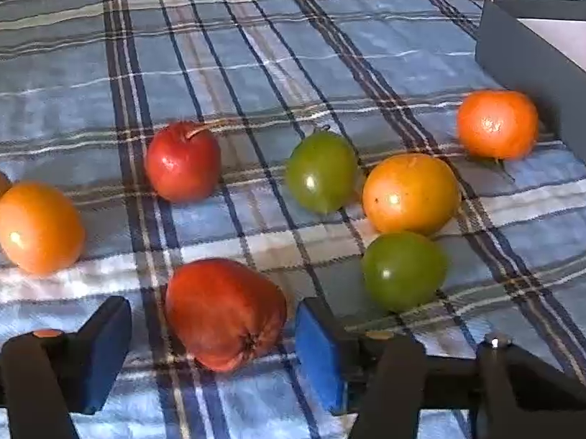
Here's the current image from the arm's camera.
Which horizontal direction does the yellow-orange fruit at column 410, row 194 take toward the blue plaid cloth at column 252, row 21 in this image, right or left? left
Image-space vertical direction of the mandarin at column 497, row 123 relative to the red rose apple at column 225, row 312: up or down? up
in the photo, does the mandarin at column 497, row 123 have to go down or up to get to the orange fruit at column 38, row 226? down
In the frame, is the small red apple at column 182, row 162 to the right or to the left of the yellow-orange fruit at column 410, row 194? left
Which direction in the image, down or up, should the small red apple at column 182, row 162 be moved toward the blue plaid cloth at column 252, row 21? up
I need to know whether the small red apple at column 182, row 162 is too wide for fingers that open to 2 inches. Is it? Return a boolean. false
Judging by depth from the camera, is the red rose apple at column 225, row 312 farther or closer than the blue plaid cloth at column 252, row 21? closer
